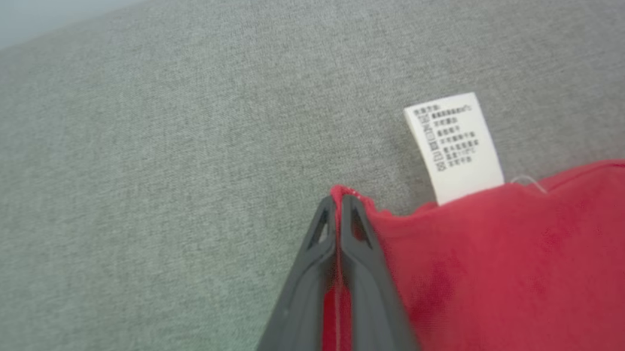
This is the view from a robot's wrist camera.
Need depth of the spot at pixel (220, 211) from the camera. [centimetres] 11.5 centimetres
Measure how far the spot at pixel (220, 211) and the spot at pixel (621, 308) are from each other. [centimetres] 14.2 centimetres
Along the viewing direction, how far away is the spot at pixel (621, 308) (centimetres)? 7.9 centimetres
